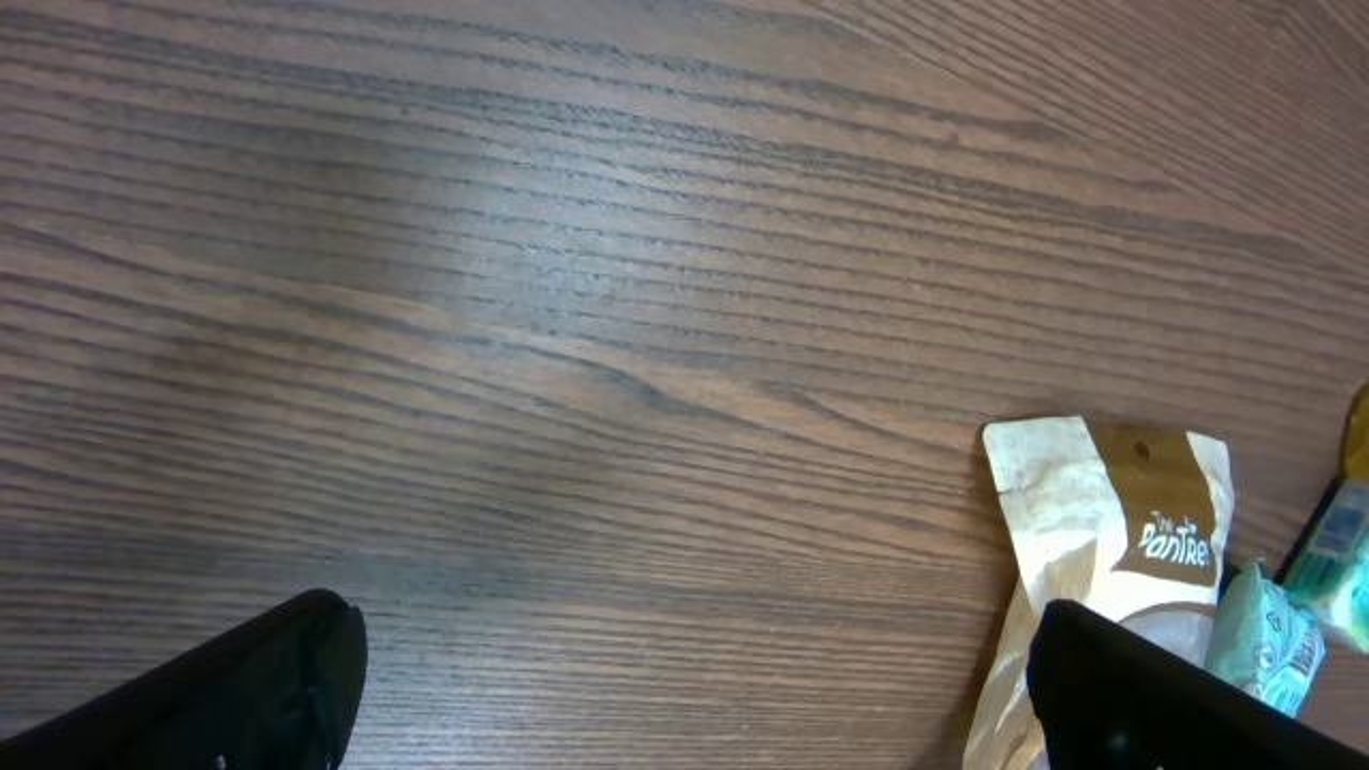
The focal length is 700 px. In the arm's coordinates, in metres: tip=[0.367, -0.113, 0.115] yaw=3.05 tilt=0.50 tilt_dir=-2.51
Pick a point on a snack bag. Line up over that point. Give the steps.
Snack bag: pixel (1113, 559)
Where the gripper would land: (529, 447)
Error right in the picture ≈ 0.205 m
Error up in the picture ≈ -0.049 m
Picture right, in the arm's axes = (cos(yaw), sin(yaw)) = (cos(3.05), sin(3.05)) = (-0.996, 0.091)
Picture up, in the arm's axes = (-sin(yaw), cos(yaw)) = (-0.091, -0.996)
Move = error right × picture right + error up × picture up = 0.205 × (-0.996, 0.091) + (-0.049) × (-0.091, -0.996) = (-0.200, 0.067) m
Goal = tip + move = (0.367, -0.113) + (-0.200, 0.067) = (0.167, -0.046) m
Length of the move = √((-0.200)² + 0.067²) = 0.211 m
Lined up before the move (within 0.02 m)? 0.211 ≥ 0.02, so no
